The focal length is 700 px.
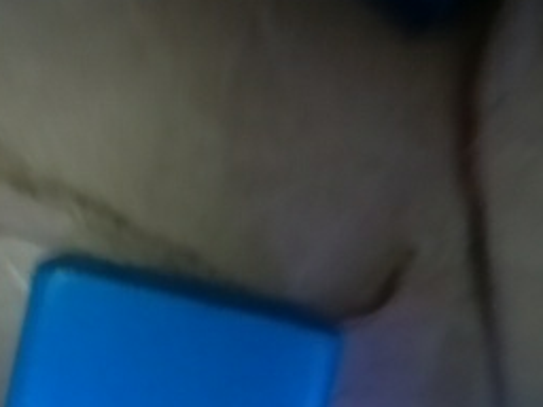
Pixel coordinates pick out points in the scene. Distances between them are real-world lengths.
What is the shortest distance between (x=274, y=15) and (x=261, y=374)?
0.135 feet

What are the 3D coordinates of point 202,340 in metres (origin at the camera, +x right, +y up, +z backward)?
(-0.006, -0.013, -0.066)

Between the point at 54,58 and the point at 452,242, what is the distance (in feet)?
0.167

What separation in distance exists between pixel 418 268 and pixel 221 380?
3.0cm

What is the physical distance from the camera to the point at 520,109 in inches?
3.28

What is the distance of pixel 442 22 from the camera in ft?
0.274

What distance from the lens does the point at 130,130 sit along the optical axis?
0.263 feet

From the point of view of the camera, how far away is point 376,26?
0.085m

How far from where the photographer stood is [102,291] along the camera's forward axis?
0.065 metres

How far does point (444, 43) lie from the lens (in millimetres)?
84

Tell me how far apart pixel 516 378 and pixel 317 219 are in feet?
0.098

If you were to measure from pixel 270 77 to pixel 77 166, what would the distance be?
0.96 inches

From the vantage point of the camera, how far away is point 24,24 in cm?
7.9

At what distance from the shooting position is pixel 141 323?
2.56 inches

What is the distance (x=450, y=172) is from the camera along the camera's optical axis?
84 millimetres

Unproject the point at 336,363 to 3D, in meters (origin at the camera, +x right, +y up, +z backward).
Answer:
(0.007, -0.016, -0.069)

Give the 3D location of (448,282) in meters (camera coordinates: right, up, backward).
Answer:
(0.021, -0.009, -0.084)
